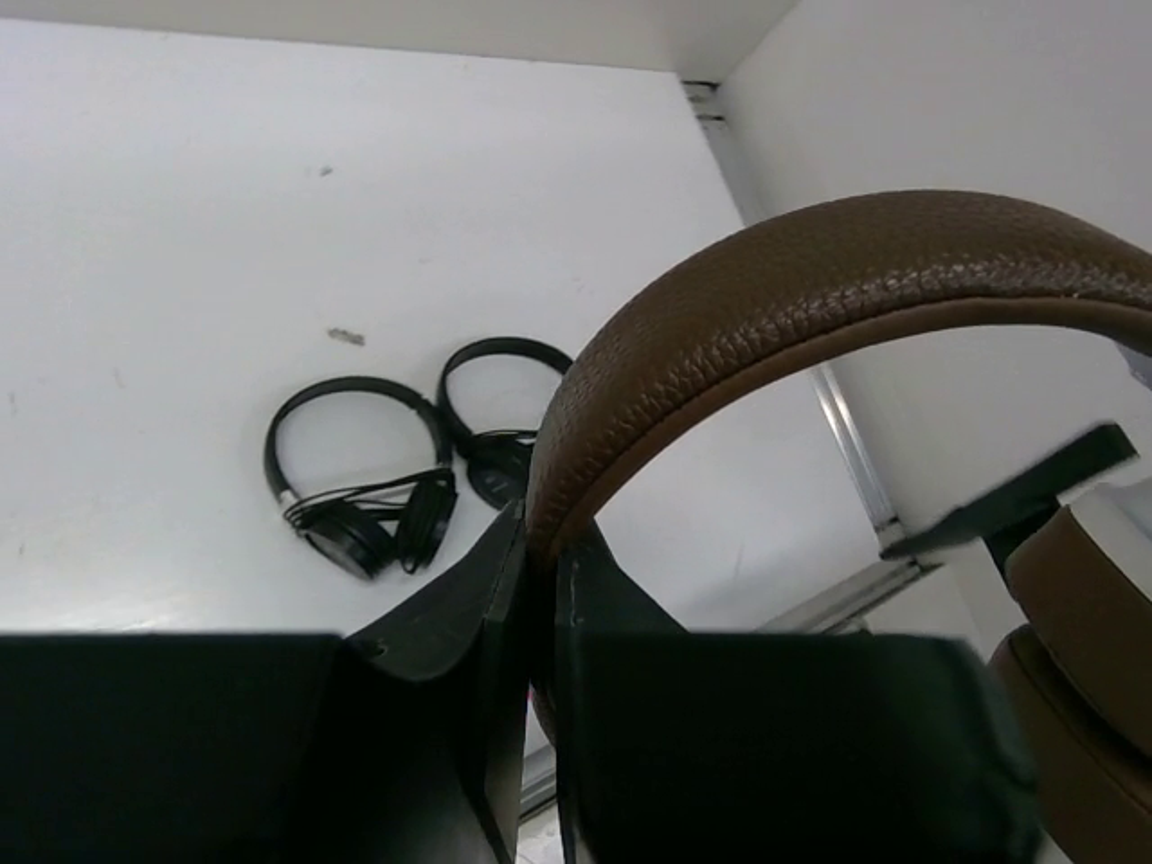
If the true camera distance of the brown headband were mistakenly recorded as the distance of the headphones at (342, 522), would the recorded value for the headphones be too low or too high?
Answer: too low
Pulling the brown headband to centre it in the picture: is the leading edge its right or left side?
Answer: left
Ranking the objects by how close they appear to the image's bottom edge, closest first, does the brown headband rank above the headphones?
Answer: no
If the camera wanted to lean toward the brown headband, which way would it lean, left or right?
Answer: right
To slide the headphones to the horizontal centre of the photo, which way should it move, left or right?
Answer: right
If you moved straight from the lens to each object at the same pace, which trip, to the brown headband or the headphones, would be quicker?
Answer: the brown headband
